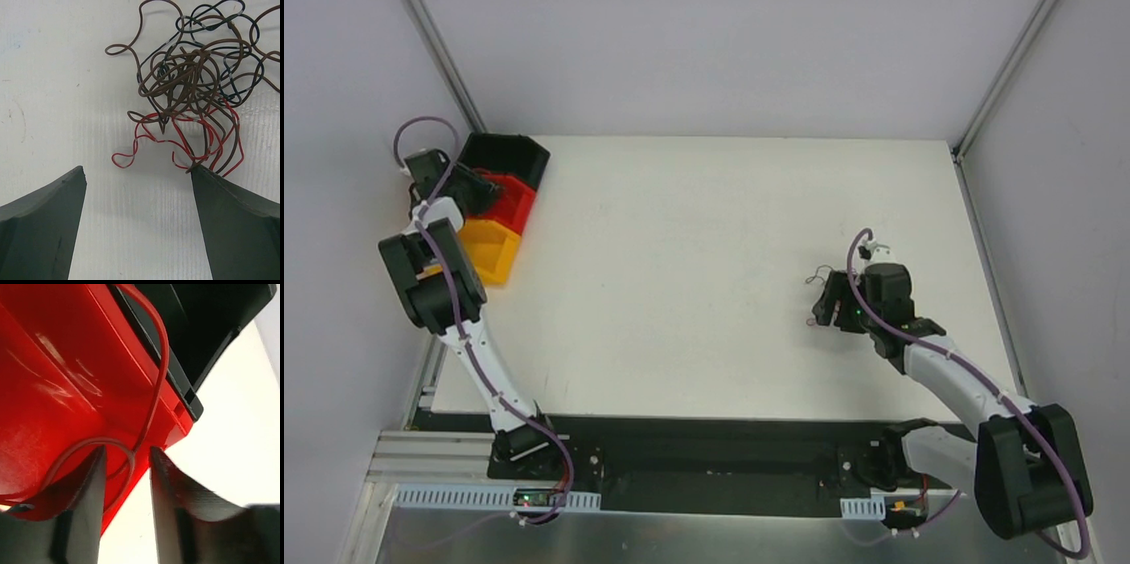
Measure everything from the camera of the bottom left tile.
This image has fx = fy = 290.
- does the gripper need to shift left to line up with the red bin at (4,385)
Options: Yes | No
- Yes
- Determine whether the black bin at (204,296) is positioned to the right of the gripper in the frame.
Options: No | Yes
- Yes
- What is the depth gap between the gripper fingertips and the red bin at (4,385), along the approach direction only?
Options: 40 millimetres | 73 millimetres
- 40 millimetres
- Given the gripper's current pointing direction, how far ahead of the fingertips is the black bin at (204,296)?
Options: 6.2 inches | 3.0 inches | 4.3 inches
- 6.2 inches
